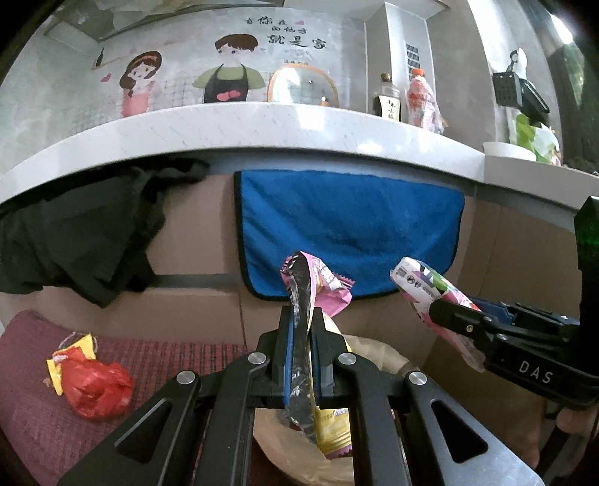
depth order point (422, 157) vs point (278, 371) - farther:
Point (422, 157).
